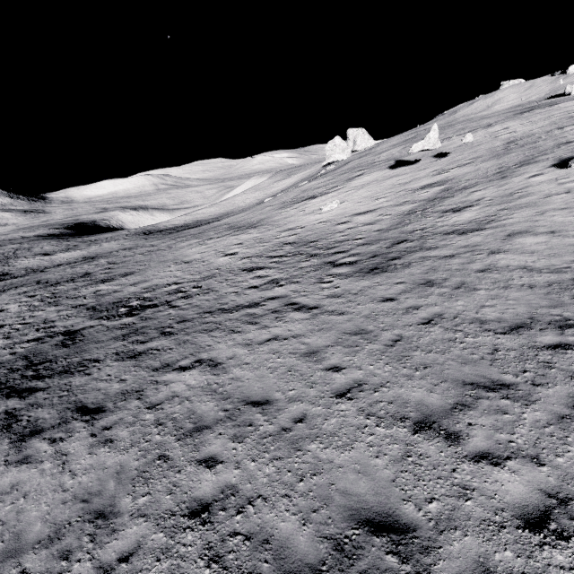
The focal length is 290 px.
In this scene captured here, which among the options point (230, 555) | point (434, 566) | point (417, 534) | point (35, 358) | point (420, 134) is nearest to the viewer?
point (434, 566)

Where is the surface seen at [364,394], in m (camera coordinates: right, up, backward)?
(2.03, -2.81, -7.52)

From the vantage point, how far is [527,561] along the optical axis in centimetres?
405

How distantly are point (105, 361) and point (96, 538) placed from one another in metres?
7.99

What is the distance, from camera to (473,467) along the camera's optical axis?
532 centimetres

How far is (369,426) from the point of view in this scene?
6621 mm

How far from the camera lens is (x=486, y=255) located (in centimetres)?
1251

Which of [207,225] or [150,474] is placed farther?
[207,225]

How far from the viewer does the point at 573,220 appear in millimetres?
12758

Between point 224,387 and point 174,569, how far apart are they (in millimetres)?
4470

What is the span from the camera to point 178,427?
7949 mm

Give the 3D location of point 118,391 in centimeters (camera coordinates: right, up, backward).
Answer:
(-594, -369, -1013)

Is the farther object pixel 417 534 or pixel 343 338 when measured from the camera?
pixel 343 338

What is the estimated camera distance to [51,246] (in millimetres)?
67500

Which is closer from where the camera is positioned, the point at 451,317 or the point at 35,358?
the point at 451,317

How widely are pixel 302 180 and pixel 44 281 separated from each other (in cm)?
5573

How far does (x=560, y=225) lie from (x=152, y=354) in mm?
18608

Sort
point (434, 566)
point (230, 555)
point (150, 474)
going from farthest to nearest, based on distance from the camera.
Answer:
point (150, 474) > point (230, 555) > point (434, 566)

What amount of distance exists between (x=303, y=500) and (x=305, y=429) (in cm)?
162

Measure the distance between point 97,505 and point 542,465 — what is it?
8946mm

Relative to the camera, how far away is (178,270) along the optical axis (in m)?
24.3

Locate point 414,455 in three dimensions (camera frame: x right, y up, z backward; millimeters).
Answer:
(2574, -3387, -5781)

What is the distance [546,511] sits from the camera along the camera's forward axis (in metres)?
4.49
